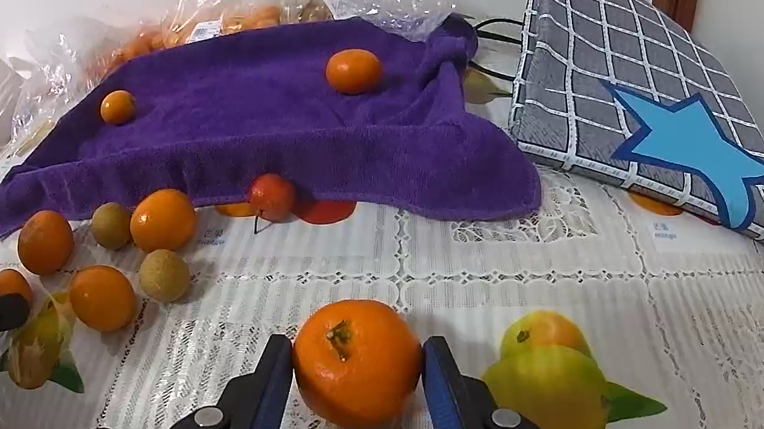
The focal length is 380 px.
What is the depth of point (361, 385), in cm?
9.7
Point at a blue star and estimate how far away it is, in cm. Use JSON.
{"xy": [658, 143], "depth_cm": 17.9}
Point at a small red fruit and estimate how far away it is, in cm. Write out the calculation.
Position in the image: (272, 193)
Edges: (251, 184), (292, 209)
Apparent size = √((292 − 251)² + (209 − 184)²) = 48 px
Actual size ≈ 2.4 cm
Depth = focal length × actual size ÷ apparent size = 380 × 2.4 ÷ 48 = 19.0 cm
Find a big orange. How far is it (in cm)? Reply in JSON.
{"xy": [357, 357], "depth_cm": 9.9}
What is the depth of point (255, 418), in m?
0.075
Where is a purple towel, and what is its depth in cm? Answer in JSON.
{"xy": [238, 107], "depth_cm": 27.1}
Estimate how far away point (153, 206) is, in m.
0.170
